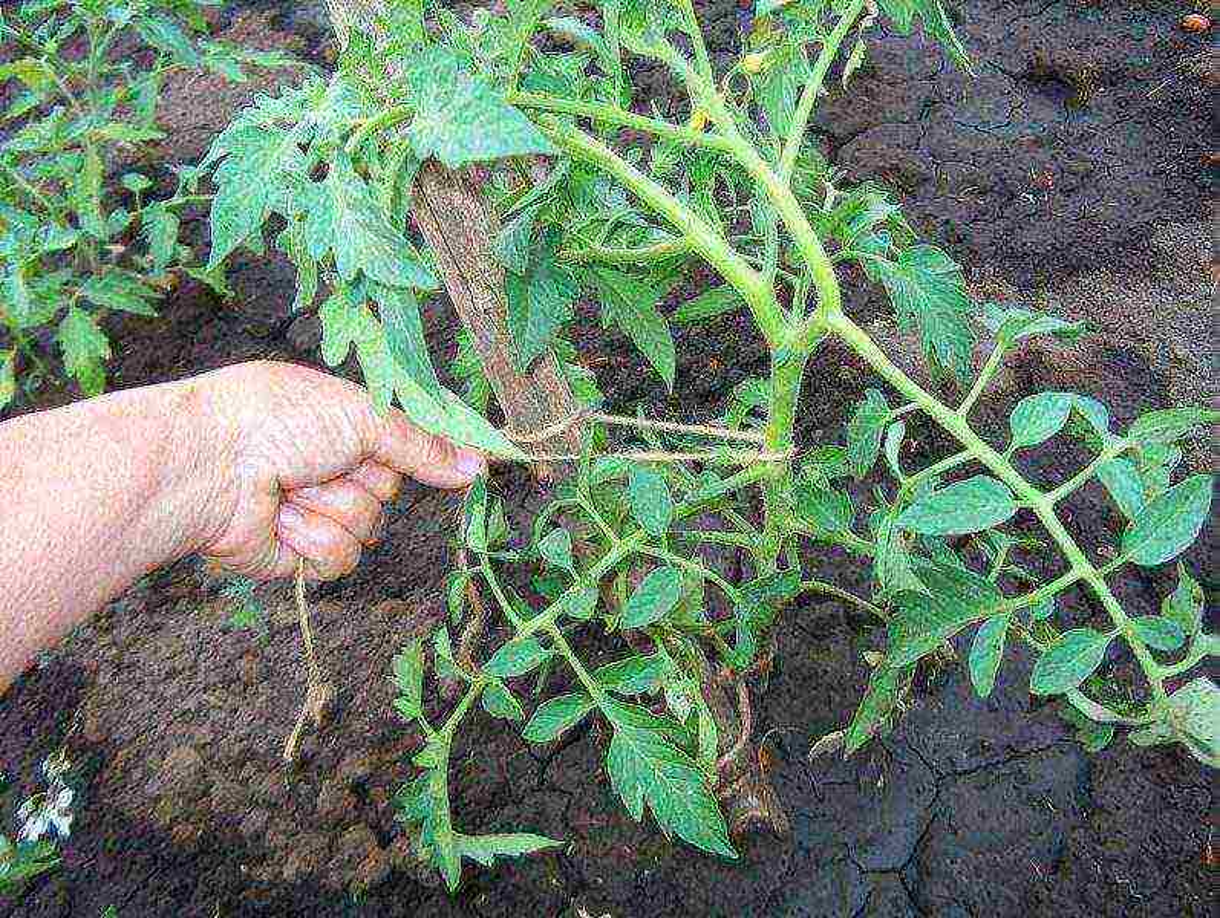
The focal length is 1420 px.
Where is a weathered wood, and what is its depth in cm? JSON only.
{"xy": [489, 303], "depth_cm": 69.7}
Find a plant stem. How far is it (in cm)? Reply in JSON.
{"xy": [1009, 481], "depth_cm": 57.2}
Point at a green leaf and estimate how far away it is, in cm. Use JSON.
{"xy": [464, 113], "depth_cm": 47.7}
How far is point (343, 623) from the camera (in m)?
0.926
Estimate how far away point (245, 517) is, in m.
0.754
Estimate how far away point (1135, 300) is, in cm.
97.1
